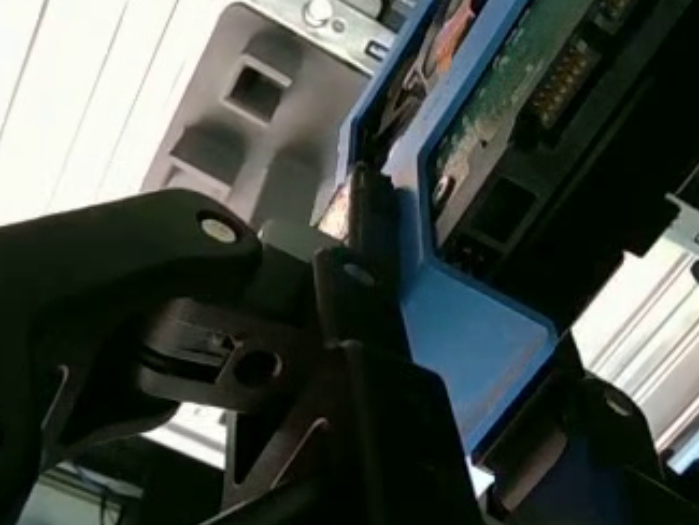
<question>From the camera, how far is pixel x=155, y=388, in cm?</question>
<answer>10.9 cm</answer>
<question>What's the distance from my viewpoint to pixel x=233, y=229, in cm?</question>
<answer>11.6 cm</answer>
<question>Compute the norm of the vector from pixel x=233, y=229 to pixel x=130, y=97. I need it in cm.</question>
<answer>40.7 cm</answer>
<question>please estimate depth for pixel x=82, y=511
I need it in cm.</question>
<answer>155.5 cm</answer>
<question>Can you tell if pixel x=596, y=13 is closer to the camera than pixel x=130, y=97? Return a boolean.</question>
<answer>True</answer>
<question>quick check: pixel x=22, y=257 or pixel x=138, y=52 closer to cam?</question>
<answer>Pixel x=22, y=257</answer>
